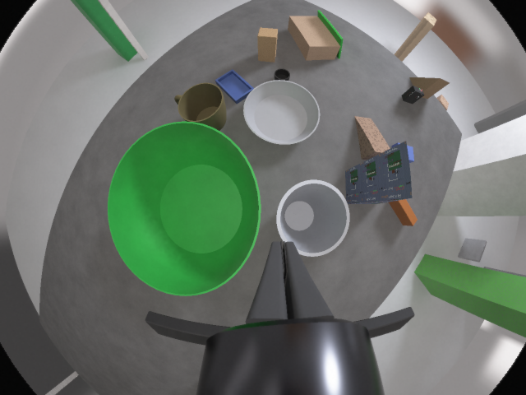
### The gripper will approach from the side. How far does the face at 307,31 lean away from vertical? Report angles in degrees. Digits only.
90

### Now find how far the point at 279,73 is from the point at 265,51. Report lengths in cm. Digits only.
6.0

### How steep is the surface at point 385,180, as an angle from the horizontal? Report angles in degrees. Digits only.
90

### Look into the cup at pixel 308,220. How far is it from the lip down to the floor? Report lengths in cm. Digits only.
9.9

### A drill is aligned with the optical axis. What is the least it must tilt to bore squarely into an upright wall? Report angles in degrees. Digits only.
86

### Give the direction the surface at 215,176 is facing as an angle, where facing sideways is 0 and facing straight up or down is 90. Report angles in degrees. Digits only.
90

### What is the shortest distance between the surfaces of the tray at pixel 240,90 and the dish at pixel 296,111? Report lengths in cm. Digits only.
1.4

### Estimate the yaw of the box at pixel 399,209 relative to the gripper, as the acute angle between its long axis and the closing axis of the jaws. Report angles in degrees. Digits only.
48

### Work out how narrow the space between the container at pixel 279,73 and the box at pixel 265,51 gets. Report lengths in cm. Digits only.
3.8

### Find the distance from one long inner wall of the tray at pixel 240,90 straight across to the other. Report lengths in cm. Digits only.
3.7

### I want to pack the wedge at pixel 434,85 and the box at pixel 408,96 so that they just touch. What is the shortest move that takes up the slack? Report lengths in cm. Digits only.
4.3

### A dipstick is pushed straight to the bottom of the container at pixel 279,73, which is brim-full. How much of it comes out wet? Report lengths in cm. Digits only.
1.7

